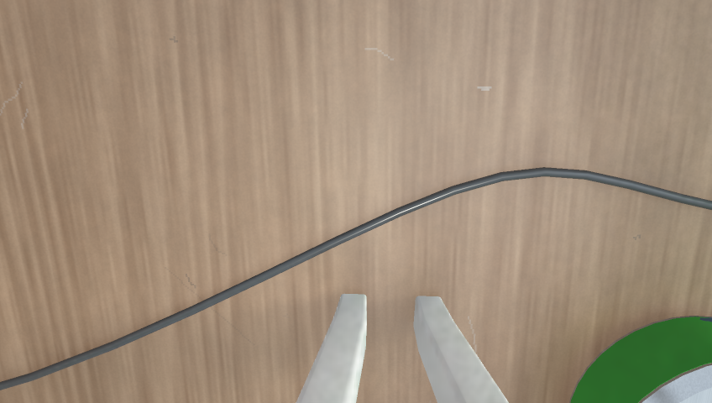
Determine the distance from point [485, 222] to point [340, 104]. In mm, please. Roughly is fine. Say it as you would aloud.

sixty-seven millimetres

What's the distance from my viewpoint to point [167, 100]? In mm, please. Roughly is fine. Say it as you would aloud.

one hundred fifty-two millimetres

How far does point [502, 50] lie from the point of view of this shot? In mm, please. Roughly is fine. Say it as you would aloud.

one hundred forty-eight millimetres

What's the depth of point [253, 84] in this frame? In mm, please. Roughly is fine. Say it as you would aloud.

one hundred fifty-one millimetres

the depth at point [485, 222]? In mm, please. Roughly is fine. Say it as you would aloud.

one hundred sixty-three millimetres

